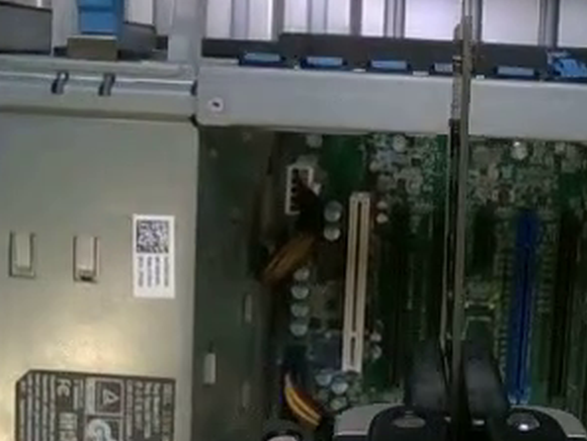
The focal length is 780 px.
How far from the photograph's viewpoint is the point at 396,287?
1.277 feet

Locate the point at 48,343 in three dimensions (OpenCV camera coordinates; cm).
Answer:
(-7.5, 3.7, 25.7)

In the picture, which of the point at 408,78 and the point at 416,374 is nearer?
the point at 416,374

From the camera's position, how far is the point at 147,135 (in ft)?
0.789

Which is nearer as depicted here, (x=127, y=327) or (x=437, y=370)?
(x=437, y=370)

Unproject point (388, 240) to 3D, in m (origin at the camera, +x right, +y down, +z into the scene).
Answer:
(0.047, 0.009, 0.385)

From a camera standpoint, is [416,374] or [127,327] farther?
[127,327]

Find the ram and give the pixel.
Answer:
(459, 180)

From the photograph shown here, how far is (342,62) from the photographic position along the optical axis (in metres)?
0.372

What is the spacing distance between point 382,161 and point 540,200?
8.0cm

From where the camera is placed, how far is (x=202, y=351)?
0.875 ft

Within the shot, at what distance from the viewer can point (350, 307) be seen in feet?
1.253

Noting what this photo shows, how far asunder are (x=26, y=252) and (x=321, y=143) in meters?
0.167

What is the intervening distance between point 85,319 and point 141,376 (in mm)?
25

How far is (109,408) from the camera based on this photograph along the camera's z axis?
0.260 m

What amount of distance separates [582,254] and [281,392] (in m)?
0.161

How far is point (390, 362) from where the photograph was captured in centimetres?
39.5

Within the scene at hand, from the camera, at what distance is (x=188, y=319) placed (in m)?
0.251
